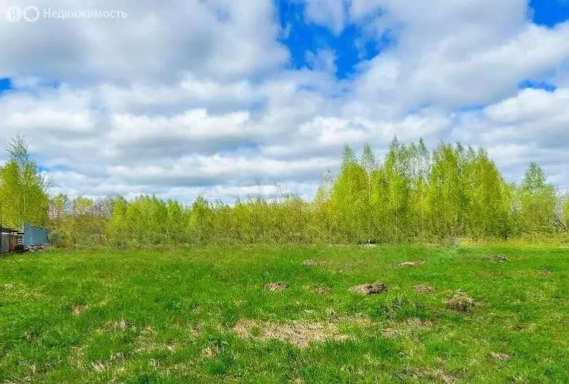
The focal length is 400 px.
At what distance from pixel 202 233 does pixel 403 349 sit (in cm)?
4832

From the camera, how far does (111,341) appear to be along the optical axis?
1027 centimetres

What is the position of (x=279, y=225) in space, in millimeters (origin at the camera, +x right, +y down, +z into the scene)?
(-678, 4432, 52188)

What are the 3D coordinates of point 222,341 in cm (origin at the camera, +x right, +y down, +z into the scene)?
(-156, 376, 995)

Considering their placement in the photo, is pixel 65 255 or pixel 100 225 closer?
pixel 65 255

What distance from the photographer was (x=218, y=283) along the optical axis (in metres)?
18.4

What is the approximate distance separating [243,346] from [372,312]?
489cm

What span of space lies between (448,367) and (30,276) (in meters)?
20.0

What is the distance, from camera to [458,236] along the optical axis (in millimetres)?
47625

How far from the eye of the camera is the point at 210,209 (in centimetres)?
6038

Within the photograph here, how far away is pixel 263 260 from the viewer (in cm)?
2580

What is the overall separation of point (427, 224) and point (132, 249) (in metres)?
34.3

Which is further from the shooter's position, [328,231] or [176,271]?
[328,231]

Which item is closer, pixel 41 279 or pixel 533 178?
pixel 41 279

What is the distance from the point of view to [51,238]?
170 ft

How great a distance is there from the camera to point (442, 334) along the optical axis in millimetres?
10656

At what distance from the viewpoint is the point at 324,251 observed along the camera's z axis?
3269cm

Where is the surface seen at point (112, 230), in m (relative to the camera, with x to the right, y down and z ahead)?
(-27.67, 6.18, 63.72)

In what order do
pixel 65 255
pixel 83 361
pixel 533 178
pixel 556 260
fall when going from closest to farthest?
pixel 83 361, pixel 556 260, pixel 65 255, pixel 533 178

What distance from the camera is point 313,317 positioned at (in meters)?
12.7

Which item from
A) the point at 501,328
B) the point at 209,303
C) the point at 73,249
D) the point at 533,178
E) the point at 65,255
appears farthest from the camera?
the point at 533,178

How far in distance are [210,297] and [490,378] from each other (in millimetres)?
10493

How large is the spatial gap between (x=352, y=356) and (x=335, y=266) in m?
15.0
